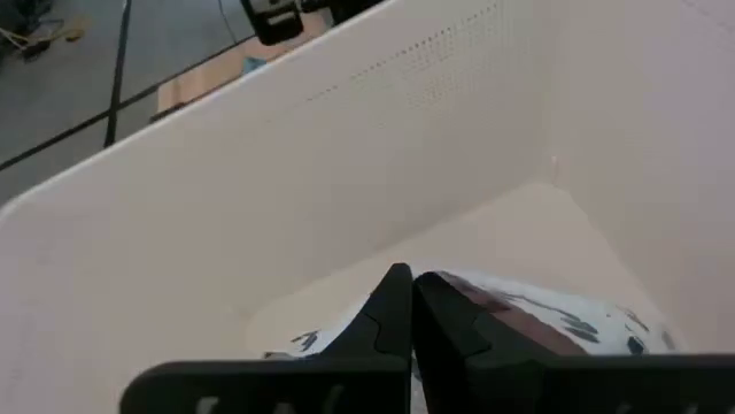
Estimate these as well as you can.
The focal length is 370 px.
(1) If you stretched a string from point column 17, row 243 straight to point column 194, row 288, how long would it be? Measure in cm. Answer in JSON.
Solution: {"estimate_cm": 10.4}
(2) If you stretched a string from point column 441, row 165 straight to point column 141, row 284, how long would it be? Measure in cm. Answer in JSON.
Solution: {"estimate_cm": 20.8}
(3) I'm trying to figure out if point column 592, row 385 or point column 194, row 288 is closer to the camera. Which? Answer in JSON.
Solution: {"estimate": "point column 592, row 385"}
(4) Measure point column 401, row 374 to point column 592, row 385, straight line. Measure in cm. Answer in JSON.
Solution: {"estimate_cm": 1.8}
(5) Which of these is closer to the viewer: point column 441, row 165 or point column 141, row 284? Answer in JSON.
Solution: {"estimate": "point column 141, row 284"}
(6) What's the camera's distance to point column 401, row 374? Measure in cm. Answer in JSON.
Solution: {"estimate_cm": 3.5}
